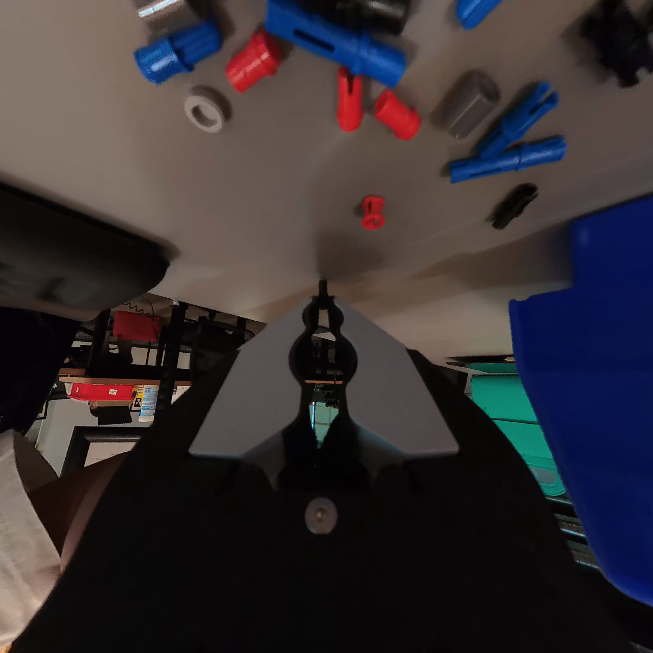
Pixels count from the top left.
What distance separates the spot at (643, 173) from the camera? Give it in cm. The camera is 7.4cm from the spot at (643, 173).
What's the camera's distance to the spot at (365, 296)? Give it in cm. Roughly 17.9cm.
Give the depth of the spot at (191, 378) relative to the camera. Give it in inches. Its depth is about 63.4in.
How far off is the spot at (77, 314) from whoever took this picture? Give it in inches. 11.0in from the camera.
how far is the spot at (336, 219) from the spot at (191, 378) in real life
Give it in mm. I'd say 1740mm.
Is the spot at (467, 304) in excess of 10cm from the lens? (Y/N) Y
